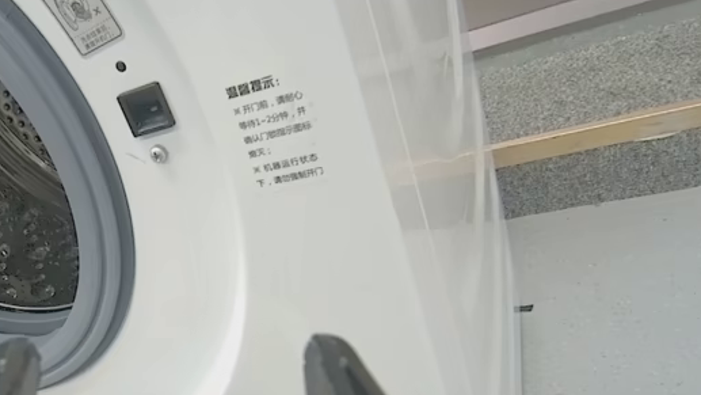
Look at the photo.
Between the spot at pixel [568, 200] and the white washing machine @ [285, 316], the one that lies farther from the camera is the spot at pixel [568, 200].
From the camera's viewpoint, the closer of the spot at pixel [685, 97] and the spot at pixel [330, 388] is the spot at pixel [330, 388].
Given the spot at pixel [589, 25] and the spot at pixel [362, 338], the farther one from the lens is the spot at pixel [589, 25].
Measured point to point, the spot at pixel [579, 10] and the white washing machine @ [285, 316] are 0.988 m apart.
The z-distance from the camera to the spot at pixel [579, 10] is 1.180 m.
